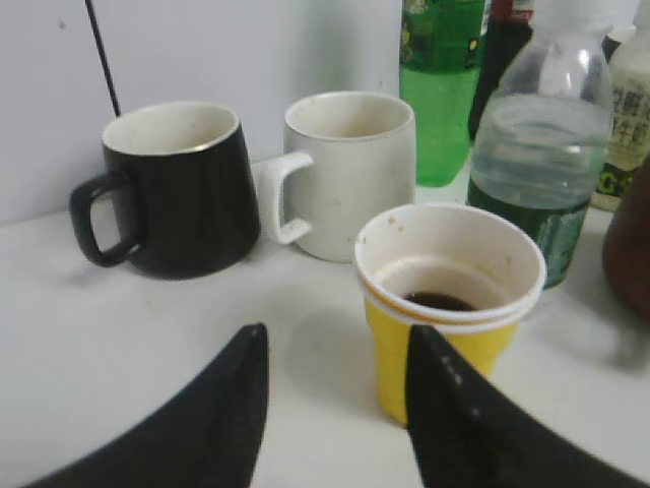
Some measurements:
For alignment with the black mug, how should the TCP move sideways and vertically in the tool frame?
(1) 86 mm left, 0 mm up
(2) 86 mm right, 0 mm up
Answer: 1
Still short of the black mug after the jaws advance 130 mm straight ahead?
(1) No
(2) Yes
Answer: 2
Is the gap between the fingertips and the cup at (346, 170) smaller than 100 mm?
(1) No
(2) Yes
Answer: 1
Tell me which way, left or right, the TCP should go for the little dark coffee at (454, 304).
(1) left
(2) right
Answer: 2
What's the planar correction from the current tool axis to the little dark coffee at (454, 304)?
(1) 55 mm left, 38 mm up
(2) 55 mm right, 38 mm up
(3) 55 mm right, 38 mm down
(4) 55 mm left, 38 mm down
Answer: 3
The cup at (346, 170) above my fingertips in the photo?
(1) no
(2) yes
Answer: 2
